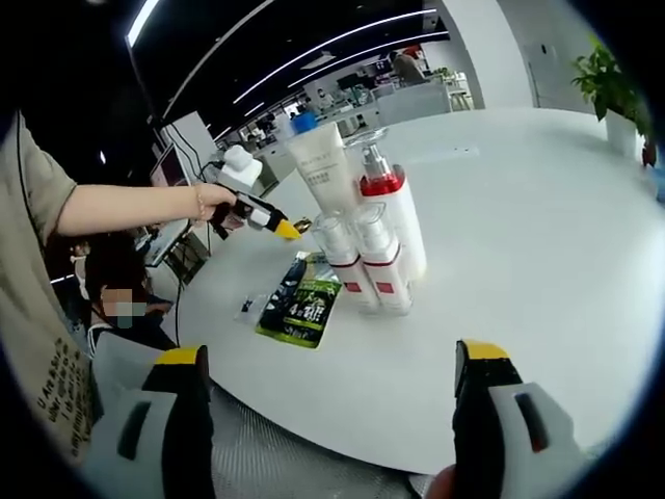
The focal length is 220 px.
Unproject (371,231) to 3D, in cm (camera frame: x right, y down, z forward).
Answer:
(2.9, -1.2, 15.6)

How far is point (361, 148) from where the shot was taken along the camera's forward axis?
166 millimetres

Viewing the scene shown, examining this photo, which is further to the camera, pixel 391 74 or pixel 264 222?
pixel 391 74

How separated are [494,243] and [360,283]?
0.588 ft

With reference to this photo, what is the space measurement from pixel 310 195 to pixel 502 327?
0.55 m

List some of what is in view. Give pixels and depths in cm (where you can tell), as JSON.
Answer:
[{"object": "white tube", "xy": [324, 166], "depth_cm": 19.2}, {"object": "red-collared pump bottle", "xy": [393, 213]}, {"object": "seated person", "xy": [114, 296]}, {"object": "sachet", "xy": [301, 296], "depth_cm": 29.2}]

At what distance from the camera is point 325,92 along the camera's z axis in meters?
4.11

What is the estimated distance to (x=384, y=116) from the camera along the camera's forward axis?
1.05m

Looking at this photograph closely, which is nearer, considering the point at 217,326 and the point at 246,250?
the point at 217,326

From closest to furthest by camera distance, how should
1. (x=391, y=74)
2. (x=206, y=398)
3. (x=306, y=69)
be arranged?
(x=206, y=398), (x=391, y=74), (x=306, y=69)

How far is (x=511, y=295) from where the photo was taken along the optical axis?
0.524 feet

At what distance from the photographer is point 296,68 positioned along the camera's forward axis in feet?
11.82

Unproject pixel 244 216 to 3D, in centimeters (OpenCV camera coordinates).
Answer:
(-15.4, -5.6, 36.7)

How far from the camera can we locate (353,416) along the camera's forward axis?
0.15 meters

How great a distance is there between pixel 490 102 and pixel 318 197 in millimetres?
2578

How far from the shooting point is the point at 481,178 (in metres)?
0.32

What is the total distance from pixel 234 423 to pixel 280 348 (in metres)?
0.12

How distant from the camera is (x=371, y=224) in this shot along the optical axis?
0.15m
